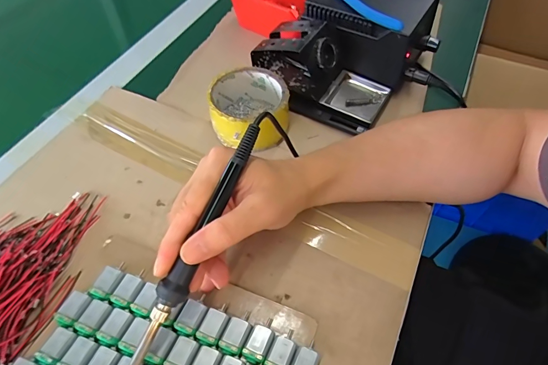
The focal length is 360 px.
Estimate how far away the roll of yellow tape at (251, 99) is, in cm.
40.0
